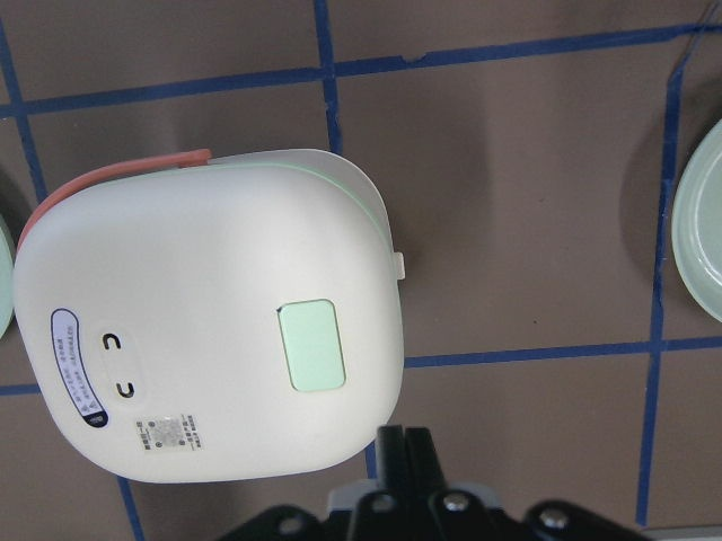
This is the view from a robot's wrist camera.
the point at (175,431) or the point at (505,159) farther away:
point at (505,159)
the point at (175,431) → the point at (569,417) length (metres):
0.338
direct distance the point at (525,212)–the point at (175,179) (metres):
0.266
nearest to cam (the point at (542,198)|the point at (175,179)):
point at (175,179)
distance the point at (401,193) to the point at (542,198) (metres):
0.107
